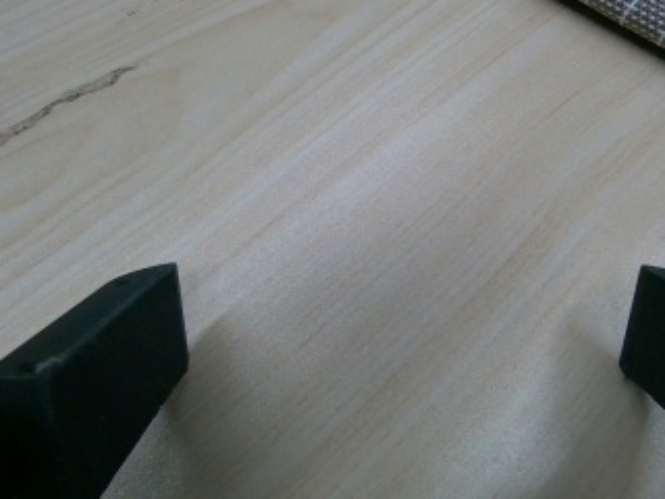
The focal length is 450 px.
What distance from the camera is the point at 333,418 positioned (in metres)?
0.094

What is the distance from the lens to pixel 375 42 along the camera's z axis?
0.468 ft

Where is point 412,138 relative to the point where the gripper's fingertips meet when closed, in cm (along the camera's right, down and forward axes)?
(0.5, -3.9, 1.3)

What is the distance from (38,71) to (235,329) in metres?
0.107

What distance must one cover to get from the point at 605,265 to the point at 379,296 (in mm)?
56

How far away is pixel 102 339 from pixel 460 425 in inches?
2.69

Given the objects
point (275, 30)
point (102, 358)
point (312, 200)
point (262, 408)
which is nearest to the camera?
point (102, 358)

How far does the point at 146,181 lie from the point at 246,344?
0.176 feet

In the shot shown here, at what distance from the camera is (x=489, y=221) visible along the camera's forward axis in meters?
0.112

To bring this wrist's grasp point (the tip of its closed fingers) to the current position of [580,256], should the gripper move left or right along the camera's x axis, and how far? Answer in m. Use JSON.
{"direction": "right", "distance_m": 0.043}

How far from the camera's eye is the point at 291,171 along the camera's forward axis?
0.122m

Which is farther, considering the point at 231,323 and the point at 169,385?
the point at 231,323

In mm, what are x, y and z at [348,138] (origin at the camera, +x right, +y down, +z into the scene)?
(5, -31, 126)

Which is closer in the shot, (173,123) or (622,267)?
(622,267)

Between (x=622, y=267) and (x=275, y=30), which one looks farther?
(x=275, y=30)

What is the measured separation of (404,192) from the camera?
117mm

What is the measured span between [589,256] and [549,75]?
61 mm

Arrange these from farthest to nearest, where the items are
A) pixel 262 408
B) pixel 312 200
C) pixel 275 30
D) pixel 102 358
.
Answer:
1. pixel 275 30
2. pixel 312 200
3. pixel 262 408
4. pixel 102 358

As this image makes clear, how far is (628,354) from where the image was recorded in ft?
0.291

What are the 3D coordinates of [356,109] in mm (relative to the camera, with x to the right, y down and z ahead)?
(7, -41, 131)

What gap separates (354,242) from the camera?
11.2cm

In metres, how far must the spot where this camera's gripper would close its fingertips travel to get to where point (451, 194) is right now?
0.026

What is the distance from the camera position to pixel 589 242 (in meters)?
0.108

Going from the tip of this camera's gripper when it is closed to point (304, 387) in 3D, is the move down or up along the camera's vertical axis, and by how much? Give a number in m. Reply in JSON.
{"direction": "down", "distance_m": 0.022}

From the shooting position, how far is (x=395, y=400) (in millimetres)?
94

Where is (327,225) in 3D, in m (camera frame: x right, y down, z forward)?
(-0.001, -0.006, 0.114)
